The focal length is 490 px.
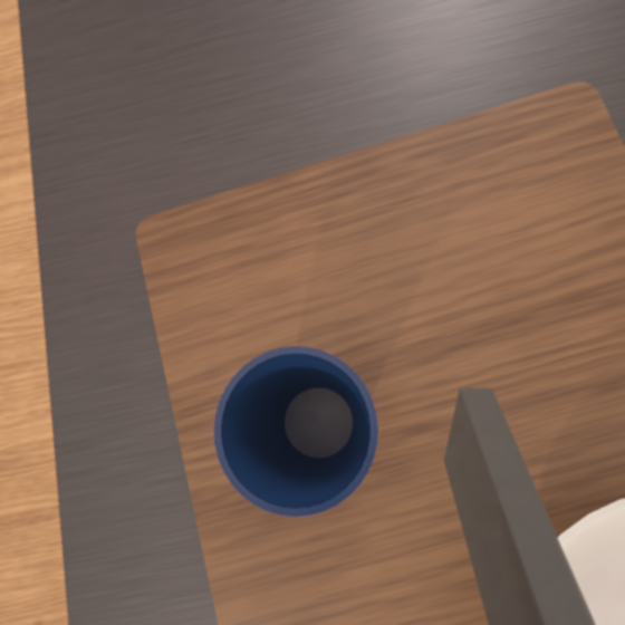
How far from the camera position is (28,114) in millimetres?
374

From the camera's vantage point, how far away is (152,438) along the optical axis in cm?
31.5

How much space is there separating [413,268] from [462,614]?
0.668 ft

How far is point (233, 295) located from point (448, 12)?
255mm

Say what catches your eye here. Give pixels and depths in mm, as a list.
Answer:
- cup (296,431): 301 mm

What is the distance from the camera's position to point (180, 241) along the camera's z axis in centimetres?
33.8

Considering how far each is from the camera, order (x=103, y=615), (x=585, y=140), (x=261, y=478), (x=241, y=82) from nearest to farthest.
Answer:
(x=261, y=478), (x=103, y=615), (x=585, y=140), (x=241, y=82)

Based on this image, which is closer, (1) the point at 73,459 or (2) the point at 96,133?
(1) the point at 73,459

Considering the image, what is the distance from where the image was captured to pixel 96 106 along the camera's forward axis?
36.9cm

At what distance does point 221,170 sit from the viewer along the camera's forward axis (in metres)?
0.347

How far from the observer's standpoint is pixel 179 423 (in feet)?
1.028

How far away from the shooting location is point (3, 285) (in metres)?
1.280

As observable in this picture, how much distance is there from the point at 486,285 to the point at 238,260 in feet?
0.533

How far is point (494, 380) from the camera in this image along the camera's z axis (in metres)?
0.298

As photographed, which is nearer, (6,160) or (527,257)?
(527,257)

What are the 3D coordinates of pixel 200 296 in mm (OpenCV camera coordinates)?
(-75, -11, 329)

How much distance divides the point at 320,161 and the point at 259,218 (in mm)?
59

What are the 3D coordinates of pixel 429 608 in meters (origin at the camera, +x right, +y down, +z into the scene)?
(0.066, 0.168, 0.277)
